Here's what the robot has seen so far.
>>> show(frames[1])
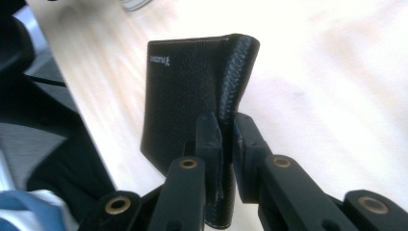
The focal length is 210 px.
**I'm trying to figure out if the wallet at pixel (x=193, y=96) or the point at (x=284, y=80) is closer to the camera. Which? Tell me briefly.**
Going with the wallet at pixel (x=193, y=96).

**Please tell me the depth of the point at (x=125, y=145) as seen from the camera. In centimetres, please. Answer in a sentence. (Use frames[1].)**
Its depth is about 21.1 centimetres.

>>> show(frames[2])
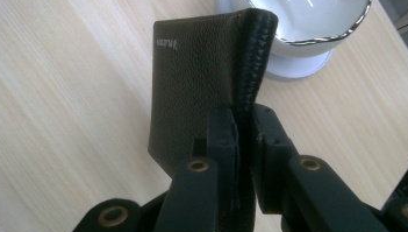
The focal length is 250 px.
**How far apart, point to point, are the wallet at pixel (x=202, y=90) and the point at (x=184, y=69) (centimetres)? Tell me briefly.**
Best guess: 3.2 centimetres.

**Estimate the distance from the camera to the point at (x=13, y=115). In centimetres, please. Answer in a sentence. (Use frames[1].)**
That's 31.8 centimetres.

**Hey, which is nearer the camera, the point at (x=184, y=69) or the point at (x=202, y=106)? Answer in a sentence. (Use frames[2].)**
It looks like the point at (x=202, y=106) is nearer.

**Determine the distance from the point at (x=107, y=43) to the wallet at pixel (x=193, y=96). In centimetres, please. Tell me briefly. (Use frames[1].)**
Roughly 17.6 centimetres in a straight line.

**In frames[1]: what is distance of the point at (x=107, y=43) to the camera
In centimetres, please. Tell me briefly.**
Estimated at 24.5 centimetres.

